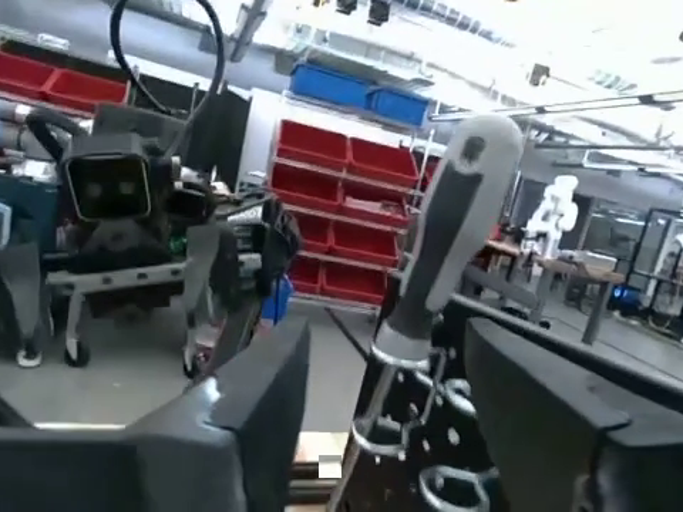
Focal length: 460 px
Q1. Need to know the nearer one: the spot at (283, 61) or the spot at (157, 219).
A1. the spot at (157, 219)

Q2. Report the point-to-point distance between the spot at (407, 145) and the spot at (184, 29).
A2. 9.0 ft

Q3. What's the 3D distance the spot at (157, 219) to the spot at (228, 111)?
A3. 13.0 ft

